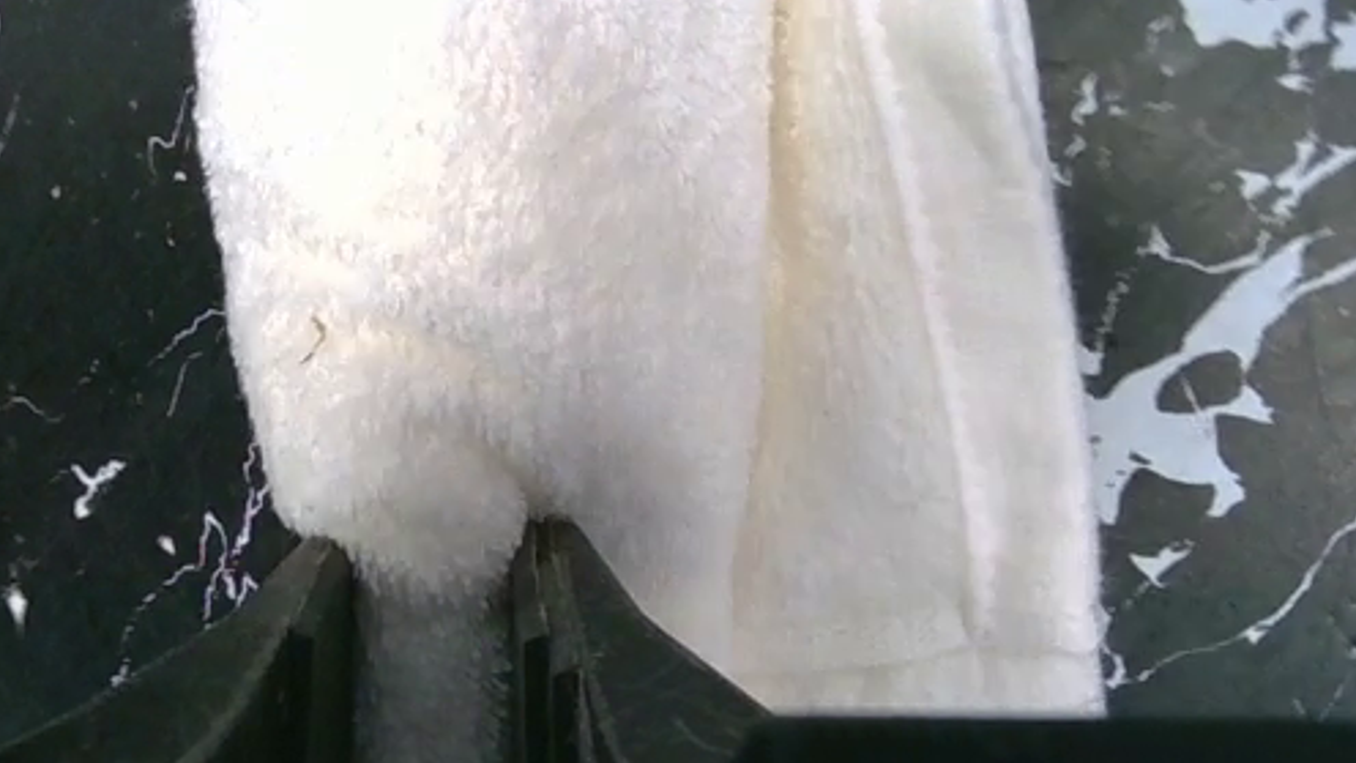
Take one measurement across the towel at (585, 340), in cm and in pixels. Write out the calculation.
True span ≈ 9.1 cm
Edges: (243, 383), (1065, 282)
Span in the image = √((1065 − 243)² + (383 − 282)²) = 828 px
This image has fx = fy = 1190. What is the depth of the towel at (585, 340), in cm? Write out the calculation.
Depth = focal length × true span / span in the image = 1190 × 9.1 / 828 = 13.1 cm
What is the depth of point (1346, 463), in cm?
13.6
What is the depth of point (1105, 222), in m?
0.144
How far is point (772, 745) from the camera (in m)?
0.039
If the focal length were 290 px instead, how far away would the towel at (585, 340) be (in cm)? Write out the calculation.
Depth = focal length × true span / span in the image = 290 × 9.1 / 828 = 3.2 cm
